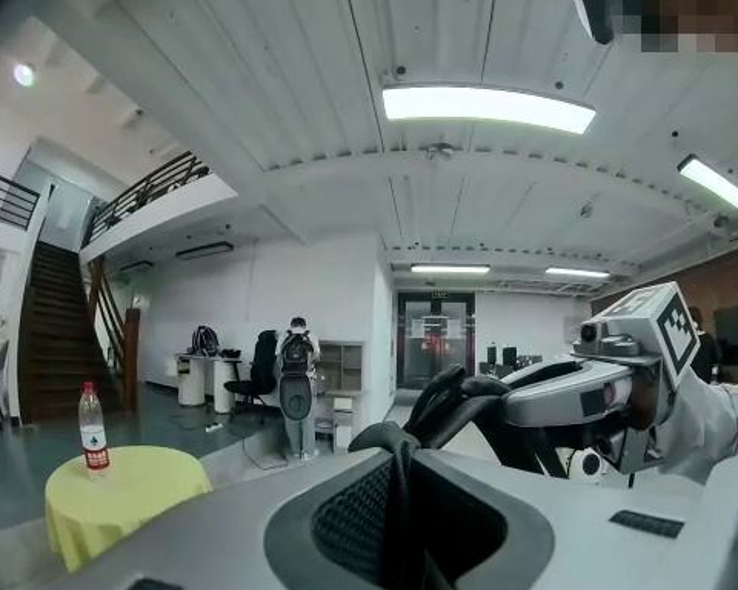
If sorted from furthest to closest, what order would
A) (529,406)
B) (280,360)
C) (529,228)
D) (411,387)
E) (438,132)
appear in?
(411,387) > (529,228) > (280,360) > (438,132) > (529,406)

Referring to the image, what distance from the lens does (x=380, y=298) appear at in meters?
3.376

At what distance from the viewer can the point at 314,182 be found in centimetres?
212.2

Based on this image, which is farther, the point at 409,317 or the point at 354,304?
the point at 409,317

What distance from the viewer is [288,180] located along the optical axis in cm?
211.3

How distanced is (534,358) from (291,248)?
375.4cm

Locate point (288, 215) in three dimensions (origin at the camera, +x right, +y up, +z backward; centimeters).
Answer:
(-97.9, 96.4, -277.5)

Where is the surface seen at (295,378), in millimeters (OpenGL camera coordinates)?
(-749, -818, -2202)

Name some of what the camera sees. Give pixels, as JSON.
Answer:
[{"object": "black strap", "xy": [414, 555]}]

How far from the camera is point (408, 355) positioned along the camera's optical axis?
15.865 feet

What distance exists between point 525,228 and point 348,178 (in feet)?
7.710

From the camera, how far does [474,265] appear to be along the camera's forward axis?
10.418 ft

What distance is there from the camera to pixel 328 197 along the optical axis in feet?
8.521

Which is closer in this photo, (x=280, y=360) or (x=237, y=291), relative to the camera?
(x=280, y=360)

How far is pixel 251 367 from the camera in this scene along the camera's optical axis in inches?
115.07

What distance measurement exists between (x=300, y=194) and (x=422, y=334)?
11.857 feet

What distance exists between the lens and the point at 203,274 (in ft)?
12.198

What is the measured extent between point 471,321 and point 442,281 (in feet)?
3.669
